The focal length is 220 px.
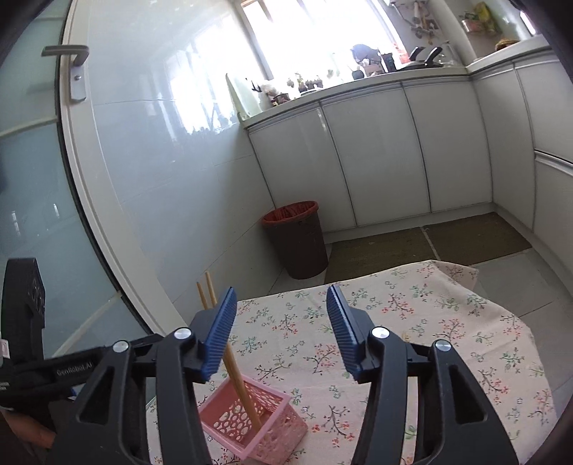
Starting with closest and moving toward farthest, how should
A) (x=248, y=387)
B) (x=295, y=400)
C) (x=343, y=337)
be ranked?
(x=343, y=337)
(x=248, y=387)
(x=295, y=400)

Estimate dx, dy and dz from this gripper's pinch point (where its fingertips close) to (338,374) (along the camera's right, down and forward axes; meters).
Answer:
(0.077, 0.155, 0.128)

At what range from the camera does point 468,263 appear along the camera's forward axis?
2.059 feet

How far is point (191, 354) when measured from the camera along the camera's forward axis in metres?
0.07

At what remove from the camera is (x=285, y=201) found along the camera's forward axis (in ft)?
3.79

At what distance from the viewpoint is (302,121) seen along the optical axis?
0.93 meters

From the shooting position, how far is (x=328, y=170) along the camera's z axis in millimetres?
1004

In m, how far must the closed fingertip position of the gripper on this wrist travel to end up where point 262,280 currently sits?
0.85

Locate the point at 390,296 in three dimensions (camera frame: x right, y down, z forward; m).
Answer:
(0.189, 0.104, 0.344)

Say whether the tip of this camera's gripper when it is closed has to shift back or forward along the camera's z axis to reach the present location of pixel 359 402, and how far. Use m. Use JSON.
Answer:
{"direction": "forward", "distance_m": 0.076}

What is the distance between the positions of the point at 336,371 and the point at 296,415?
109mm

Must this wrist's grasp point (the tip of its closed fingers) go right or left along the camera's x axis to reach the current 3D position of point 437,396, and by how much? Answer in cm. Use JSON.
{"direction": "right", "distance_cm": 4.8}

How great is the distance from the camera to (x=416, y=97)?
0.70 metres

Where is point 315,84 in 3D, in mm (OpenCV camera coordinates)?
(239, -1105, 1315)

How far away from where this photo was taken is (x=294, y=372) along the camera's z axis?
28.6 cm

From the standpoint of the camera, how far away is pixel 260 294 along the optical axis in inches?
36.67

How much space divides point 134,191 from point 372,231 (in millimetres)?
1053

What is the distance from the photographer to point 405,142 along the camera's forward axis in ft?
2.68

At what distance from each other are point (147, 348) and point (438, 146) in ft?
3.71

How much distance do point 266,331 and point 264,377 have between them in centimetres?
10.5

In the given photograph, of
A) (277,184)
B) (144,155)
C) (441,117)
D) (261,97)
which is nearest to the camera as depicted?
(144,155)

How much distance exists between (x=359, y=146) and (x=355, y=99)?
0.22 metres

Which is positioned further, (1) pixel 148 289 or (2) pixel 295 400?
(1) pixel 148 289

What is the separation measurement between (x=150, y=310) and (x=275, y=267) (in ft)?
2.51

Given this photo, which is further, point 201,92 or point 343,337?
point 201,92

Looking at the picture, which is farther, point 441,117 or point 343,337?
point 441,117

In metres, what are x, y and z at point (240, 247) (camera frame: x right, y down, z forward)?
(-0.165, 0.042, 0.865)
